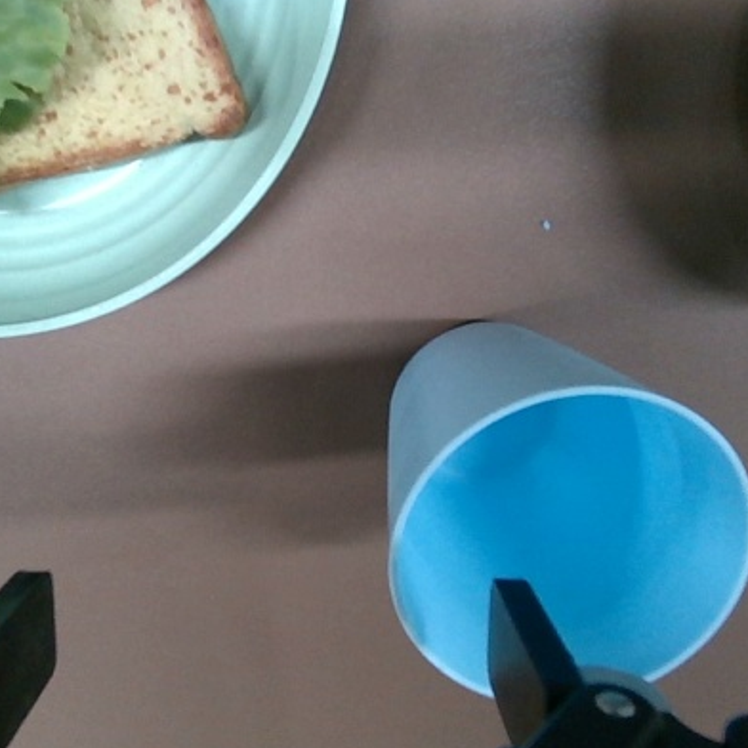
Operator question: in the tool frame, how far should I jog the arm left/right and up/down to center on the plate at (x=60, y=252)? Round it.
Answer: It's 6 centimeters to the left and 8 centimeters up.
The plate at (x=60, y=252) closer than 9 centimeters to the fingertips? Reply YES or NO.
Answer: NO
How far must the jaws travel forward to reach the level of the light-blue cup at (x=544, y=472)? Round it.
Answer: Still 7 centimeters.
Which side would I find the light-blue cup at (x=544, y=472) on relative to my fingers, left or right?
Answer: For the light-blue cup at (x=544, y=472), it's right.
